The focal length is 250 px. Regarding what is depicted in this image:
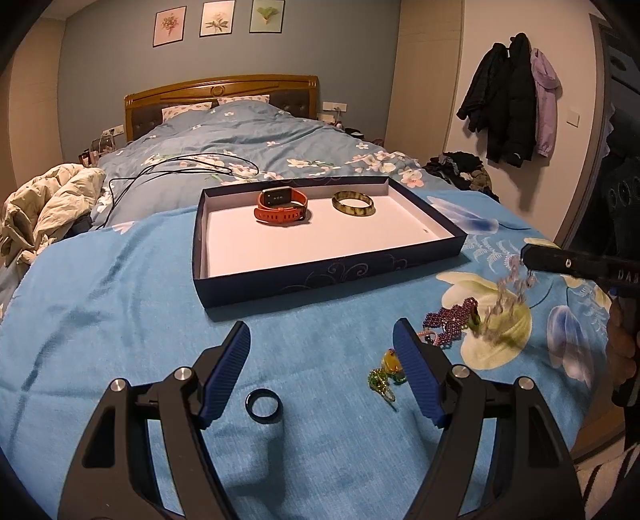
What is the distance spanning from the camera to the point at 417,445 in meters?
0.112

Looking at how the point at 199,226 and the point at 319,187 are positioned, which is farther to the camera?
the point at 319,187

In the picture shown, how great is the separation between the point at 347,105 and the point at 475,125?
136.6cm

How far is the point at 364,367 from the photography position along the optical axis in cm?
16.0

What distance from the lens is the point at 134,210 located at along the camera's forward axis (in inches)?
15.99

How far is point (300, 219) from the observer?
1.010 feet

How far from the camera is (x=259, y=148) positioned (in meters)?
1.013

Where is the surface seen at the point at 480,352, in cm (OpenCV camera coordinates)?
(13.8, 8.0, 16.9)

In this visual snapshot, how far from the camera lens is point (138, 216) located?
15.65 inches

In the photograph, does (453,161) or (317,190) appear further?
(453,161)

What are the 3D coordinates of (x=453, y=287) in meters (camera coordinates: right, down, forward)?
(0.138, 0.030, 0.232)

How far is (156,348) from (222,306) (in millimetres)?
68

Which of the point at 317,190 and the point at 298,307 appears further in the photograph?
the point at 317,190

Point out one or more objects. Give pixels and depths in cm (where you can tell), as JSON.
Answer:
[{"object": "black ring", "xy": [264, 410]}, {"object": "dark blue tray", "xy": [320, 272], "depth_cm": 20.8}, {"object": "orange watch", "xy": [281, 207]}, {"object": "green bangle", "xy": [353, 203]}]

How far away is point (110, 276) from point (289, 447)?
23.9cm

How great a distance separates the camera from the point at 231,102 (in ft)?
5.282

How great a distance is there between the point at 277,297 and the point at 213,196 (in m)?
0.191

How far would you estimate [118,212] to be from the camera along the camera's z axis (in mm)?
403
